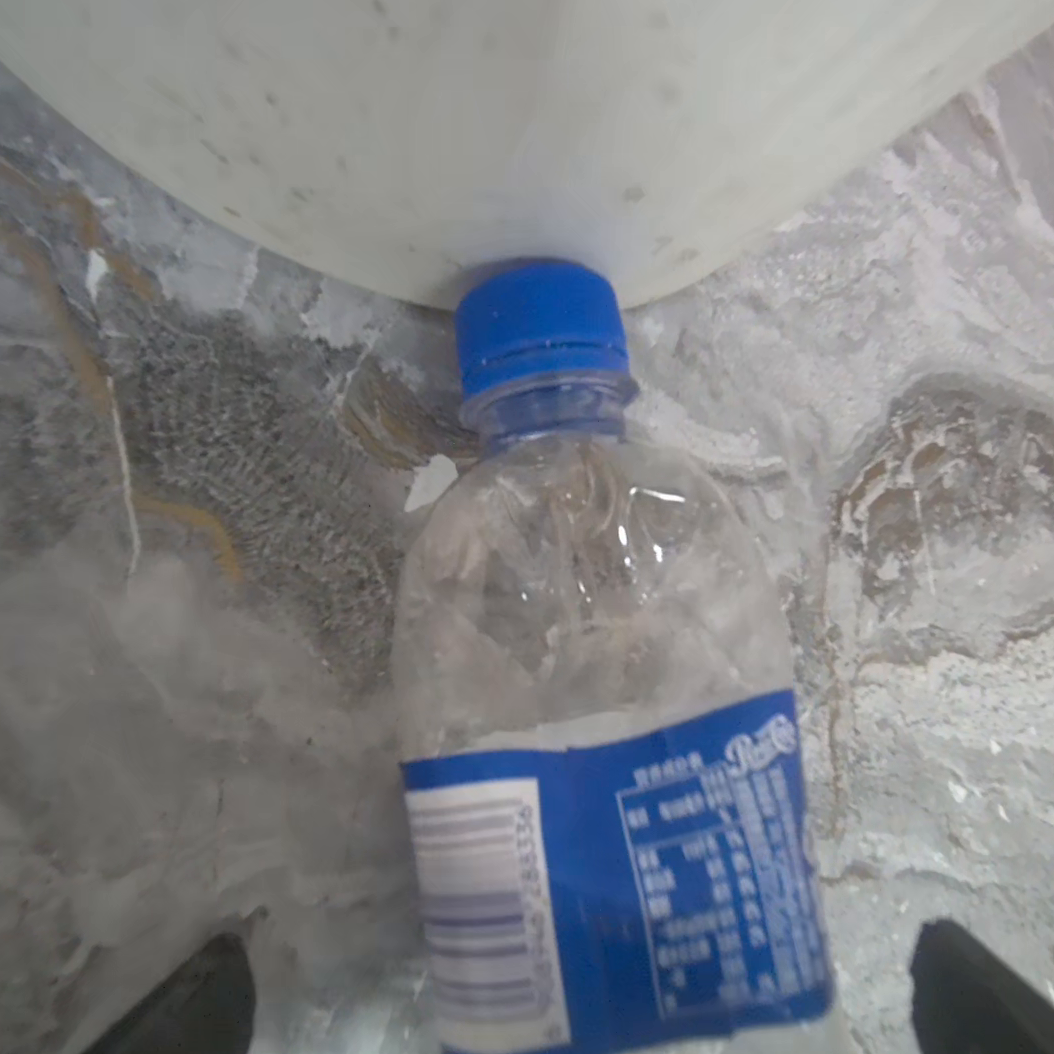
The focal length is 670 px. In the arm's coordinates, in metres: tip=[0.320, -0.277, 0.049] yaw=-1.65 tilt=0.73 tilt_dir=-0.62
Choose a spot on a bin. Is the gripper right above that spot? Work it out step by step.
Bin: at (524, 99)
Going straight down, the gripper lands at: (575, 972)
Gap right in the image ≈ -0.018 m
Gap up in the image ≈ 0.101 m
Image right, in the arm's axes = (cos(yaw), sin(yaw)) = (cos(-1.65), sin(-1.65)) = (-0.079, -0.997)
Image up, in the arm's axes = (-sin(yaw), cos(yaw)) = (0.997, -0.079)
Move = gap right × image right + gap up × image up = -0.018 × (-0.079, -0.997) + 0.101 × (0.997, -0.079) = (0.102, 0.010) m
New position = tip + move = (0.320, -0.277) + (0.102, 0.010) = (0.422, -0.267) m
Distance to move = √(0.102² + 0.010²) = 0.102 m
Lined up (within 0.02 m)? 0.102 ≥ 0.02, so no
